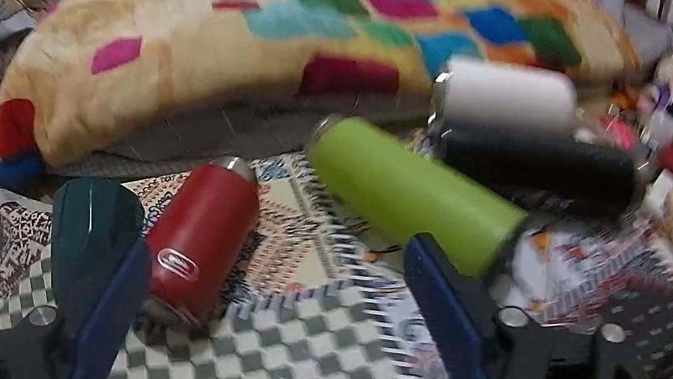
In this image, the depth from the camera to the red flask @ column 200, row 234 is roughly 23.0 centimeters.
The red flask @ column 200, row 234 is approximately 5.8 centimeters in width.
